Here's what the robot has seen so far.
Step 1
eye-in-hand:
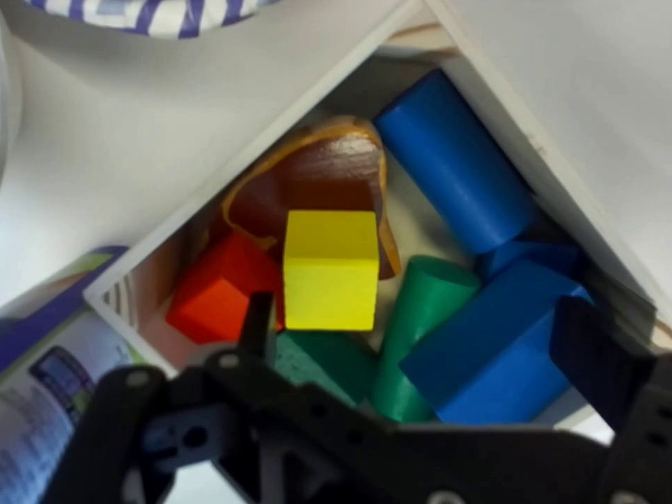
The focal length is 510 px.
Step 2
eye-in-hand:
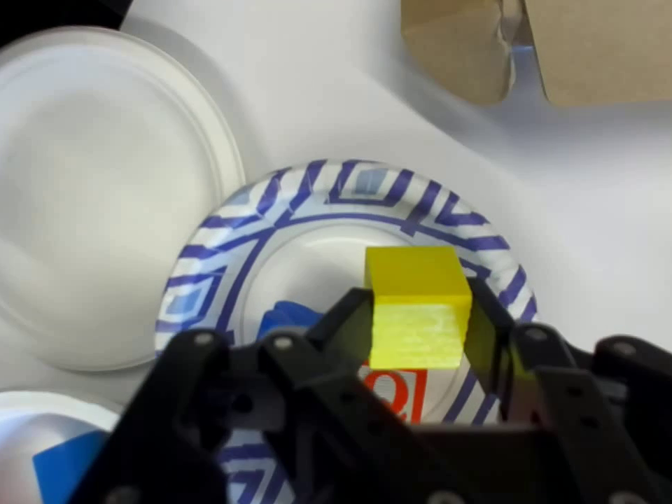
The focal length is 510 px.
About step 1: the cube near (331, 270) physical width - 3.0 cm
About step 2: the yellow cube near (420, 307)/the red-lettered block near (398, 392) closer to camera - The red-lettered block
